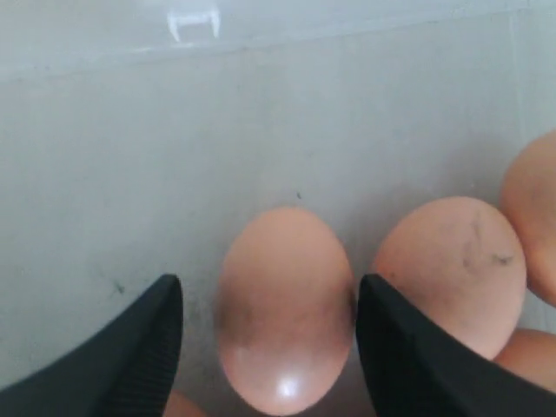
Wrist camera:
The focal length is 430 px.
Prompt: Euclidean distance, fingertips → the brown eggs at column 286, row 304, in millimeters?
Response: 10 millimeters.

